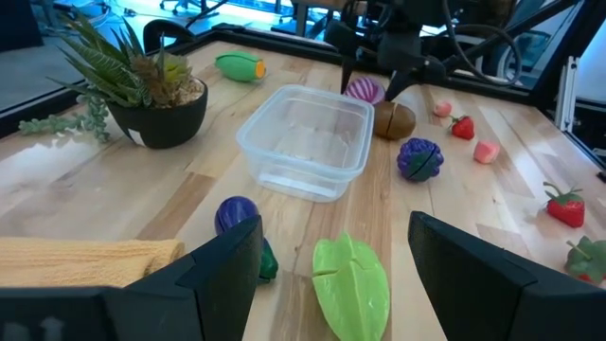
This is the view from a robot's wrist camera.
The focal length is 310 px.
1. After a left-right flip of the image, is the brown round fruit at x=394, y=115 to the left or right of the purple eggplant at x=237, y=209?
Left
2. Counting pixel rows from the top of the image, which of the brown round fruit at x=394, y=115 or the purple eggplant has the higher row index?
The purple eggplant
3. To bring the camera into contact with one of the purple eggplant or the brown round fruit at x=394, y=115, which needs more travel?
The brown round fruit
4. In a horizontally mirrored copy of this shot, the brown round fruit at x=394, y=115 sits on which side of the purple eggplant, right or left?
Left
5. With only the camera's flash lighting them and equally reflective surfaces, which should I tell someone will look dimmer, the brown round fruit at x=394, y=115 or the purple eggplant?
The brown round fruit
